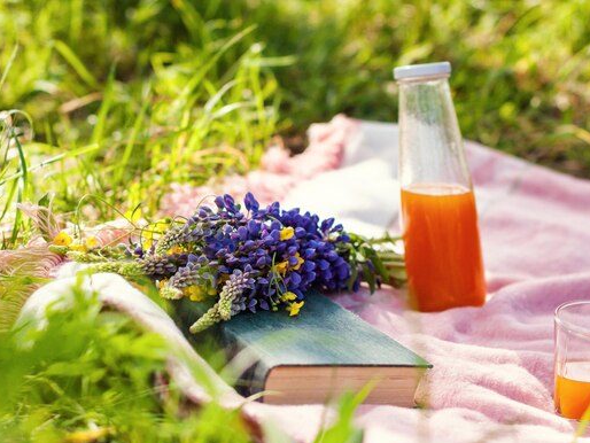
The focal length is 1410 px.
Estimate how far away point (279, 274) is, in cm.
125.3
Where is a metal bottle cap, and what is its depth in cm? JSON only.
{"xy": [421, 70], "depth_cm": 137.5}
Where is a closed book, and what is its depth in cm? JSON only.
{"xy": [312, 355], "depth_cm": 115.6}
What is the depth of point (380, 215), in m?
1.691
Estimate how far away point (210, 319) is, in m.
1.204
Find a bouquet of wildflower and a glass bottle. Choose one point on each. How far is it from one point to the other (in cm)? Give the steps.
Bouquet of wildflower: pixel (251, 258), depth ~ 124.2 cm
Glass bottle: pixel (435, 195), depth ~ 142.2 cm
Offset across the image ~ 19.1 cm
Depth offset = 142.2 - 124.2 = 18.0 cm
Total distance = sqrt(offset across the image**2 + depth offset**2) = sqrt(19.1**2 + 18.0**2) = 26.2 cm
